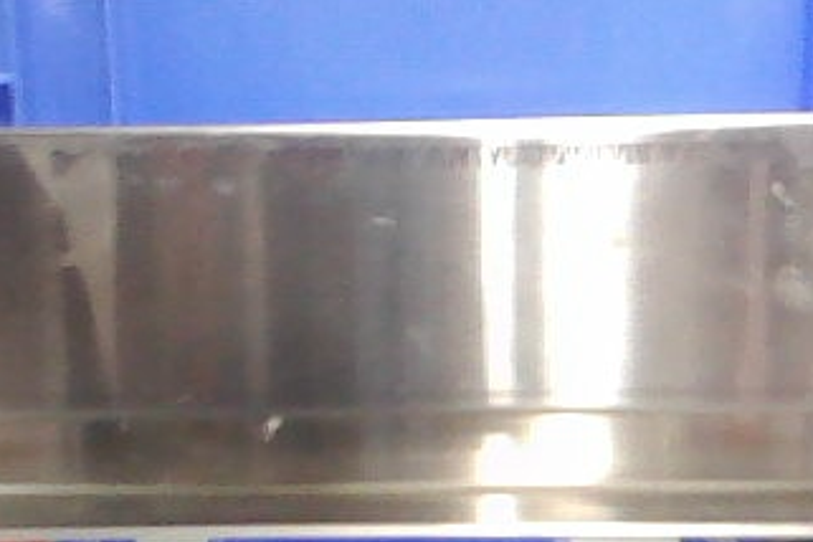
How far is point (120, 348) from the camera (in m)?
0.300
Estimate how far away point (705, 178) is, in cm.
28.5
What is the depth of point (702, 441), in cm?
33.1
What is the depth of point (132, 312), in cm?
29.7
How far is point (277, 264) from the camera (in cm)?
29.4
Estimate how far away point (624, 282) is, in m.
0.292
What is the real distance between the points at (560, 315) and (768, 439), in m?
0.077
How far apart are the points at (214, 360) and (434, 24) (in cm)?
11.7
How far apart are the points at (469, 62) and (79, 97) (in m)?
0.110
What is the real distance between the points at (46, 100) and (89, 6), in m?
0.028
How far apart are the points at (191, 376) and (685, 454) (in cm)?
13.2
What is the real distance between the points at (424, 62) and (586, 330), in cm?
10.0
